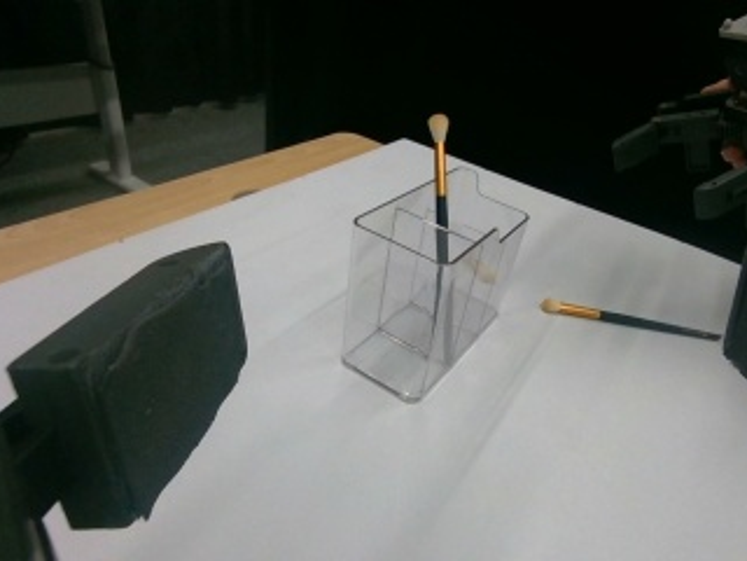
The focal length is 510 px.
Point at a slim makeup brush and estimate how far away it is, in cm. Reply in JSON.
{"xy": [552, 307], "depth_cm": 41.7}
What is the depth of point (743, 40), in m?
0.334
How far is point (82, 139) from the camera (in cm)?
194.1
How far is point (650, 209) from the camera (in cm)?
90.1
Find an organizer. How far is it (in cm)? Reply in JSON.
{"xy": [428, 272], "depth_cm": 26.1}
